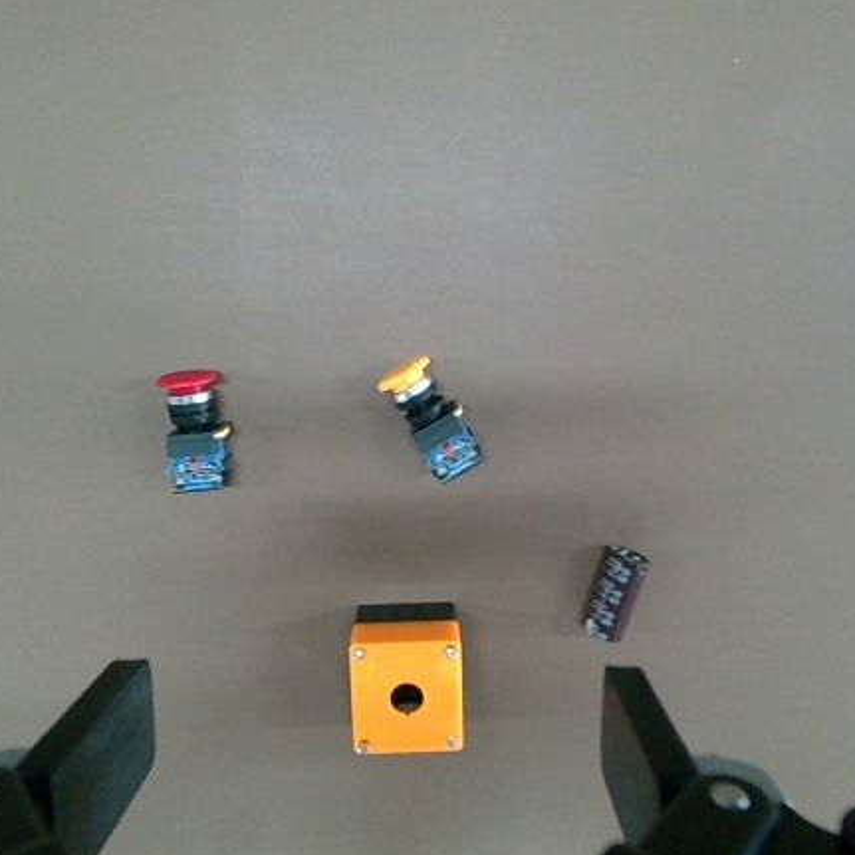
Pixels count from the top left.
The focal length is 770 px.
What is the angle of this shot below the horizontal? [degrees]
About 79 deg.
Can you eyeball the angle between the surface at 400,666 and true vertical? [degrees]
About 87 deg.
